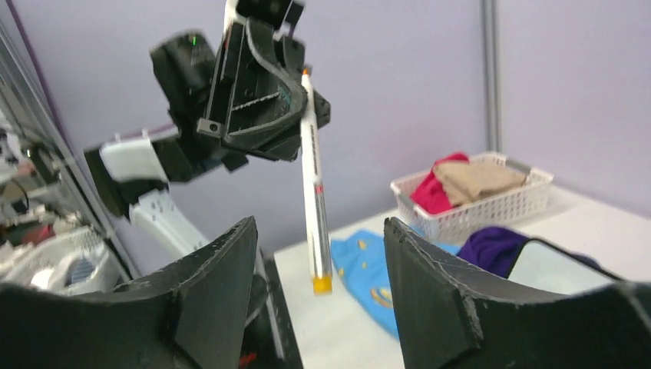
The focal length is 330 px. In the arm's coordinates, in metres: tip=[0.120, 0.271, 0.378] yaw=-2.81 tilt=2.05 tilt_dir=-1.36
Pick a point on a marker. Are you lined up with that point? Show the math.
Marker: pixel (312, 184)
Going straight down, the gripper lands at: (331, 261)
Error right in the picture ~ -0.003 m
Error up in the picture ~ 0.029 m
Picture right, in the arm's axes = (cos(yaw), sin(yaw)) = (cos(-2.81), sin(-2.81)) = (-0.946, -0.326)
Picture up, in the arm's axes = (-sin(yaw), cos(yaw)) = (0.326, -0.946)
Move = error right * picture right + error up * picture up = -0.003 * (-0.946, -0.326) + 0.029 * (0.326, -0.946) = (0.012, -0.026) m
Goal = tip + move = (0.120, 0.271) + (0.012, -0.026) = (0.132, 0.245) m
Length of the move = sqrt(0.012**2 + (-0.026)**2) = 0.029 m
Lined up (within 0.02 m)? 0.029 >= 0.02, so no
